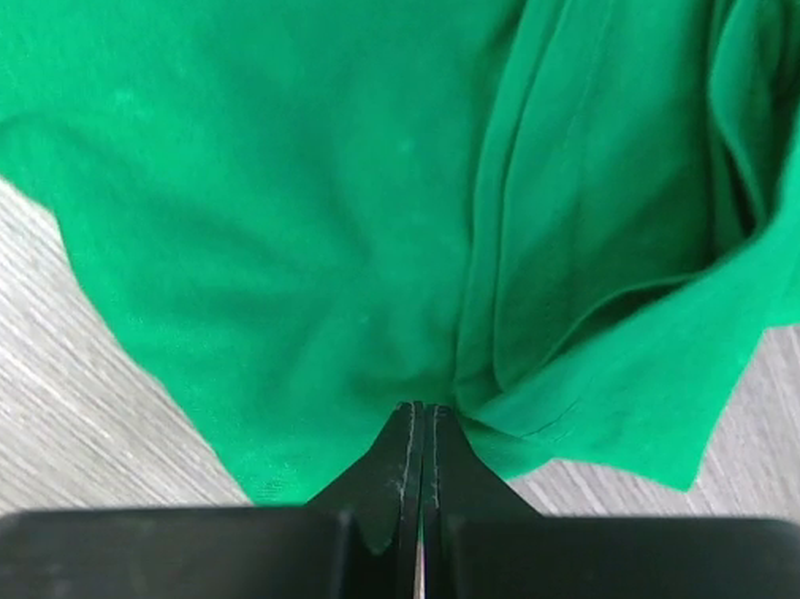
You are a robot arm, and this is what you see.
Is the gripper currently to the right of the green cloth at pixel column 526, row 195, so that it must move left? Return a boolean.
False

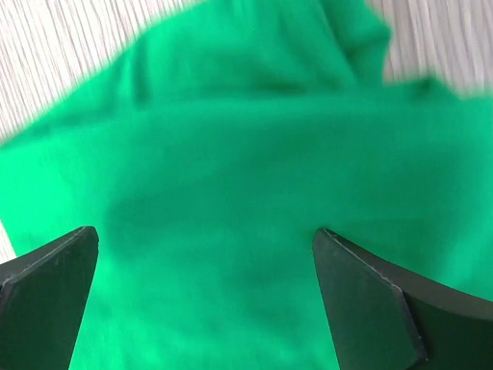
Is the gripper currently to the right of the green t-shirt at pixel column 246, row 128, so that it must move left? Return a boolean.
False

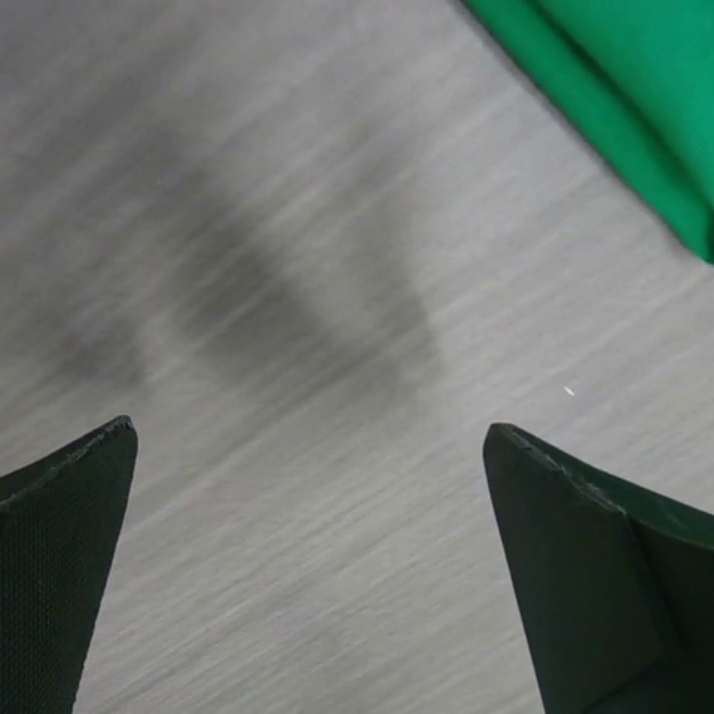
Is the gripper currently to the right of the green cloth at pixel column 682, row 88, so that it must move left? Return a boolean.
False

